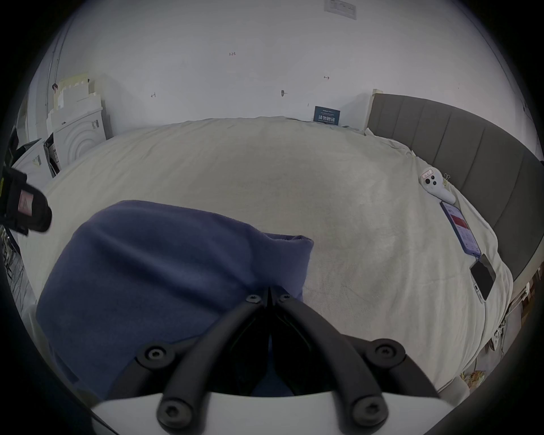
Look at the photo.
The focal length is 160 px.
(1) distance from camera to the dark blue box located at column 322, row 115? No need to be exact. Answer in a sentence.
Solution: From the viewpoint of this photo, the dark blue box located at column 322, row 115 is 0.90m away.
